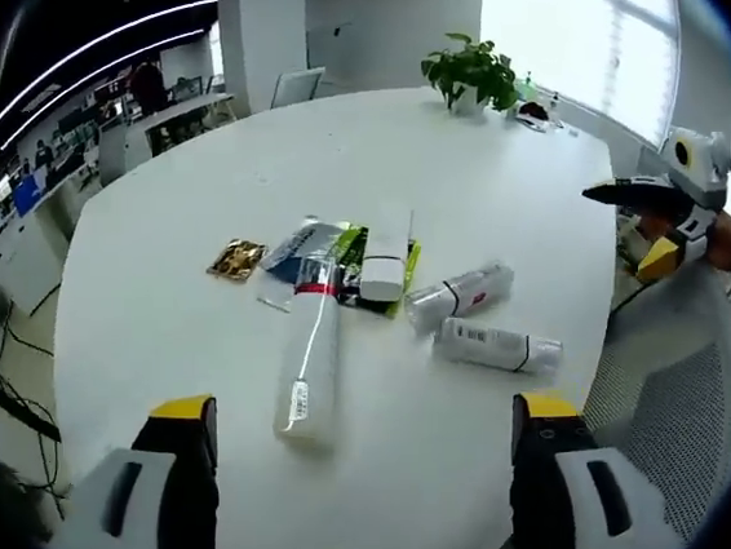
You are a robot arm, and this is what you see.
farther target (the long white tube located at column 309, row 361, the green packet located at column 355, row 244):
the green packet
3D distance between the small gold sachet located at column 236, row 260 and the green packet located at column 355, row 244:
5.9 inches
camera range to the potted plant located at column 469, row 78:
27.7 inches
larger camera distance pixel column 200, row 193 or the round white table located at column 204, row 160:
the round white table located at column 204, row 160
